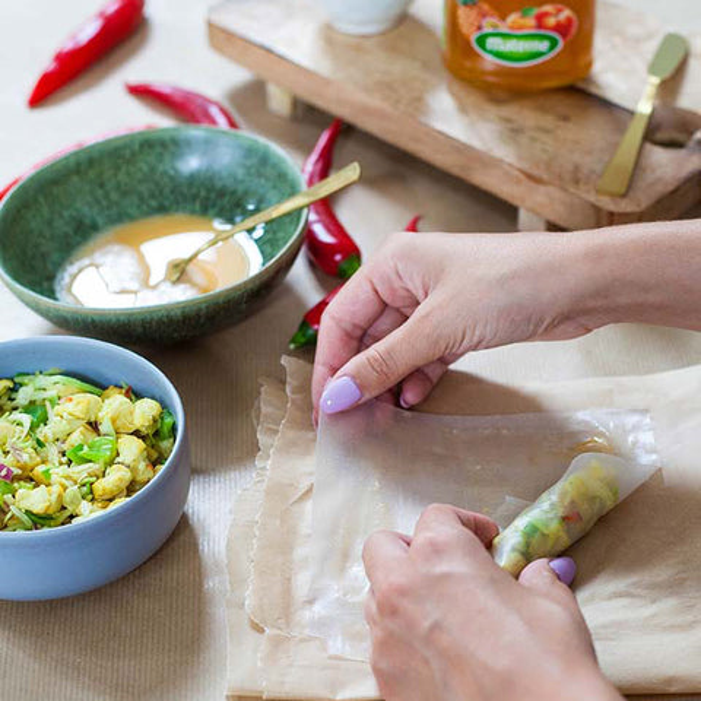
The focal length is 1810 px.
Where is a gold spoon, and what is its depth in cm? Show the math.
Location: (272, 215)
Edge pixels: (165, 272), (359, 168)
Apparent size = √((359 - 165)² + (272 - 168)²) = 220 px
Real size ≈ 12.3 cm
Depth = focal length · real size / apparent size = 1810 · 12.3 / 220 = 101.2 cm
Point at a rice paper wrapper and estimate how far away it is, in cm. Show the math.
Location: (430, 472)
Edge pixels: (313, 539), (646, 414)
Apparent size = √((646 - 313)² + (539 - 414)²) = 356 px
Real size ≈ 17.9 cm
Depth = focal length · real size / apparent size = 1810 · 17.9 / 356 = 91.0 cm
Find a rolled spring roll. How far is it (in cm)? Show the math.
Location: (567, 508)
Edge pixels: (497, 562), (646, 465)
Apparent size = √((646 - 497)² + (562 - 465)²) = 178 px
Real size ≈ 8.6 cm
Depth = focal length · real size / apparent size = 1810 · 8.6 / 178 = 87.4 cm
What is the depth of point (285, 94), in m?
1.202
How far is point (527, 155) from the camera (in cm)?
105.9
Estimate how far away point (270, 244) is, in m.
1.039
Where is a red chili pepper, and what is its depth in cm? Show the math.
Location: (324, 218)
Edge pixels: (323, 132), (335, 275)
Apparent size = √((335 - 323)² + (275 - 132)²) = 144 px
Real size ≈ 8.5 cm
Depth = focal length · real size / apparent size = 1810 · 8.5 / 144 = 106.8 cm
